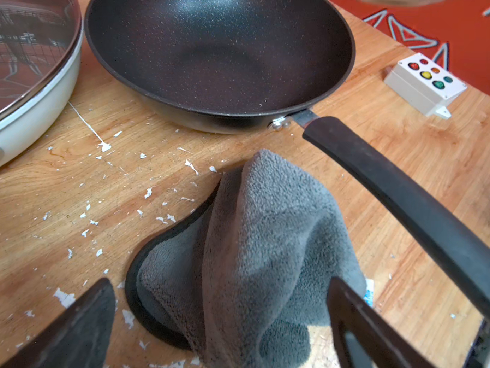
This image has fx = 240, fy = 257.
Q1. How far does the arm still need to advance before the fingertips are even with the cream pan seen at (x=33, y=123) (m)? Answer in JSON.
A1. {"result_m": 0.13}

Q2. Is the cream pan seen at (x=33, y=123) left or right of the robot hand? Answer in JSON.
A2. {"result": "left"}

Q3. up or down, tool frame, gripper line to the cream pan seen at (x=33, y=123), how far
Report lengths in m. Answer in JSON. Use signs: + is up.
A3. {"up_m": 0.02}

